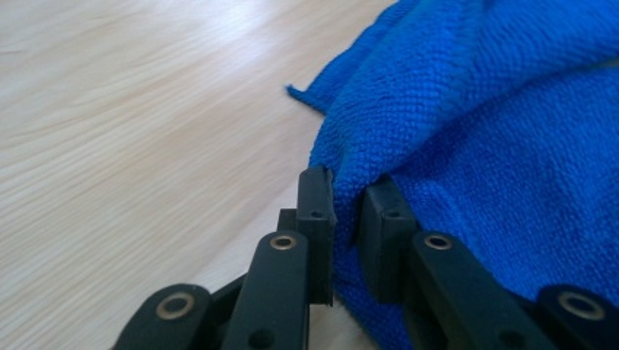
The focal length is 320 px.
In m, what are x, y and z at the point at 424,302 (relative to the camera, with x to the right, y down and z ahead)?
(0.024, 0.027, 0.066)

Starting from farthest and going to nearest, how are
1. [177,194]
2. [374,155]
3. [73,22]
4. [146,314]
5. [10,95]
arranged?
[73,22]
[10,95]
[177,194]
[374,155]
[146,314]

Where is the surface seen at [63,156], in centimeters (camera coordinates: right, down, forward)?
(-10.1, -0.8, 12.9)

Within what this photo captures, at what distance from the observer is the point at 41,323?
9.9cm

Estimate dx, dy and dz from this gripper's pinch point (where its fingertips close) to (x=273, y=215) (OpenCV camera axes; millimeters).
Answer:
(-23, 7, 3)

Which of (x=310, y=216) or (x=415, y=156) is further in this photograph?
(x=415, y=156)

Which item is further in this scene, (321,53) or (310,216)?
(321,53)

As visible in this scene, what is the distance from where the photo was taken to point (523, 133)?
10.1cm

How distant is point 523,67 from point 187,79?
135 millimetres

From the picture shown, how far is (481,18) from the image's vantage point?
100 millimetres

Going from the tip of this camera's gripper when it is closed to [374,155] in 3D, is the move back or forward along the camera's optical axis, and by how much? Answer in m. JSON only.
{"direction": "back", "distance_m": 0.025}

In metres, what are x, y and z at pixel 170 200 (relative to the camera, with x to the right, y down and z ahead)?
(-0.053, 0.010, 0.120)

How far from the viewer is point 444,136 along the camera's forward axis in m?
0.107

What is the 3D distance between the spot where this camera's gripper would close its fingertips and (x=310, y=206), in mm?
36

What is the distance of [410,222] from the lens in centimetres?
7.3

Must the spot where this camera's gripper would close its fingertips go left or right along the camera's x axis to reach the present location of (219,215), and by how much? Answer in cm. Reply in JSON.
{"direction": "left", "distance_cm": 4.3}

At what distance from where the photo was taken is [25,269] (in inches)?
4.23

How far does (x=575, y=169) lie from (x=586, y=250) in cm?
2.4

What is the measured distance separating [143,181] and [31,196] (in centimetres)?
4.2

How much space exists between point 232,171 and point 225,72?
0.056 m

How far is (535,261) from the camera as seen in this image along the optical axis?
90 mm

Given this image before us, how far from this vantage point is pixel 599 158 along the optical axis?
0.318 ft

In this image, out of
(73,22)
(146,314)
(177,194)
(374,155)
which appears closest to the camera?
(146,314)

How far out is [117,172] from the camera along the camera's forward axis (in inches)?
4.94

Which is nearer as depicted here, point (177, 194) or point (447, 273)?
point (447, 273)

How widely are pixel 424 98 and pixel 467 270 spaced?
0.156ft

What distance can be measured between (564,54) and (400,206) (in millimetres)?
74
